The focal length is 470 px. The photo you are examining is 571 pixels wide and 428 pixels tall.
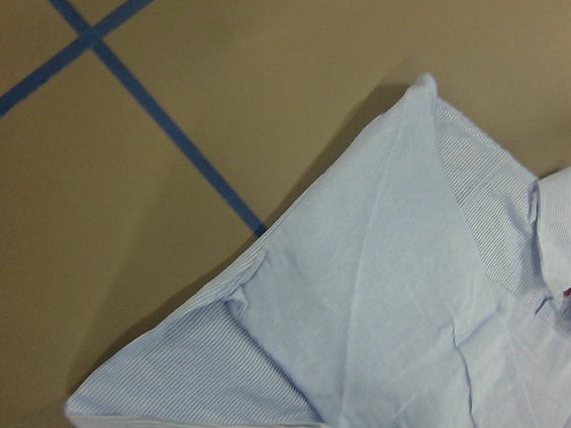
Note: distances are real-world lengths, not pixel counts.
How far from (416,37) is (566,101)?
17.7 cm

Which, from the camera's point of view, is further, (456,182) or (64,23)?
(456,182)

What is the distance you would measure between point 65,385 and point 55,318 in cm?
4.5

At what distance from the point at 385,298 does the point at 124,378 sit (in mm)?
205

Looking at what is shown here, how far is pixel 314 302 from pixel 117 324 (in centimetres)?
14.3

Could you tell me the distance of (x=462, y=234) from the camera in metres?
0.41

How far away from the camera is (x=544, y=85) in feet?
1.47

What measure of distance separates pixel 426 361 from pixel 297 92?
24.7cm

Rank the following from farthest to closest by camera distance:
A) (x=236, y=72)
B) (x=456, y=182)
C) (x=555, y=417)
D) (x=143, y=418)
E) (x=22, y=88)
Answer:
(x=555, y=417) > (x=456, y=182) > (x=236, y=72) > (x=143, y=418) > (x=22, y=88)

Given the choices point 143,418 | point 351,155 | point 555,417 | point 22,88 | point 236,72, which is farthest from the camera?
point 555,417

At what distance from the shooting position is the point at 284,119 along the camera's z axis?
0.36 m

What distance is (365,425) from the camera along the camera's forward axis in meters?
0.38

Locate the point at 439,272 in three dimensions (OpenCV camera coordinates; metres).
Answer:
(0.132, 0.050, 0.404)

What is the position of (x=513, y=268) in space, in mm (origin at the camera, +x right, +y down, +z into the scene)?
(211, 50, 433)

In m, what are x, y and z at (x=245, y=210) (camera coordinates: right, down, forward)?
(-0.030, -0.003, 0.350)

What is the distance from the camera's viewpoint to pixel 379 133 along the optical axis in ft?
1.23

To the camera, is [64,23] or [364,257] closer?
[64,23]

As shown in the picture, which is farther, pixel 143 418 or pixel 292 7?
pixel 292 7

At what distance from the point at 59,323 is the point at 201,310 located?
9.2 centimetres

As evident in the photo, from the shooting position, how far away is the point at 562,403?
452 mm

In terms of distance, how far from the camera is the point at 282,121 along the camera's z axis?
35.9 centimetres

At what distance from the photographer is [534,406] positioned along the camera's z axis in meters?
0.44

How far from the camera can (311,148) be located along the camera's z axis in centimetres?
36.7
